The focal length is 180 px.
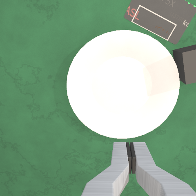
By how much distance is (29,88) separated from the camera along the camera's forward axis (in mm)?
306

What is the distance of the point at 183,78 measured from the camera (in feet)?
0.800

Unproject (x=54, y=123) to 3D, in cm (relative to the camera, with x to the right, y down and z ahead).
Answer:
(-7.6, 4.4, 32.3)

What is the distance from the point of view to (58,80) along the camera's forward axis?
297 millimetres

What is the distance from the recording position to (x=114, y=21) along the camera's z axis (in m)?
0.260

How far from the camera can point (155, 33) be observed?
259 millimetres

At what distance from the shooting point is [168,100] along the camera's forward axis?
0.895ft

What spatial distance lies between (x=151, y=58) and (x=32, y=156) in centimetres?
27.5

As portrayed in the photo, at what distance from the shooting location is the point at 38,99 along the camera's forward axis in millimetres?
311

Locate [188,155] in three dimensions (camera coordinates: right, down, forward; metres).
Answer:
(0.160, 0.102, 0.319)

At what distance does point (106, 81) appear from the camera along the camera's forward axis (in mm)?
286

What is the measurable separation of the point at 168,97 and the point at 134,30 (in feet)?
0.365

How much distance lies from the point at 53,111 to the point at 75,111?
0.160 ft

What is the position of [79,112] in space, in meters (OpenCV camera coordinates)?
(-0.029, 0.022, 0.291)

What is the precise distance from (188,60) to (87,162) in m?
0.244

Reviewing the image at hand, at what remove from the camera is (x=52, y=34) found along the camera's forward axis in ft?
0.900

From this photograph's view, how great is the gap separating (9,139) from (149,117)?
0.256 m

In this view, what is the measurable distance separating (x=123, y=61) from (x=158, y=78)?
0.192ft
